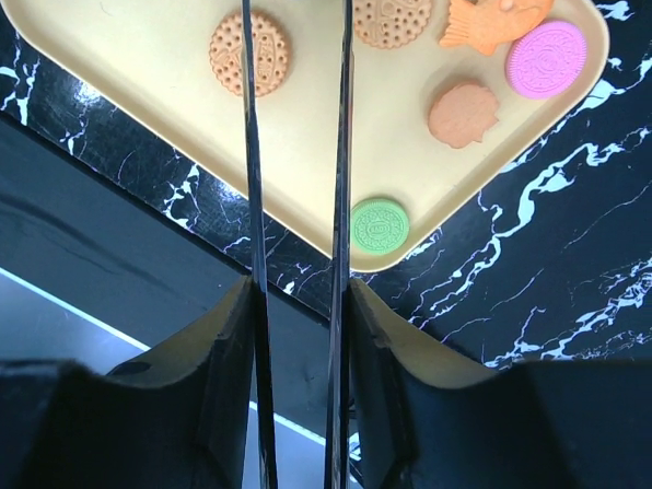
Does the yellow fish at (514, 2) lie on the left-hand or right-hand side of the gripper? right
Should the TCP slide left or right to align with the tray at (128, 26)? left
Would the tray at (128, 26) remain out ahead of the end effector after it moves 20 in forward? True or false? false
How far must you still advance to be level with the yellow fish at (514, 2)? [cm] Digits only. 16.2
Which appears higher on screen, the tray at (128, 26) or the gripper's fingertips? the tray at (128, 26)
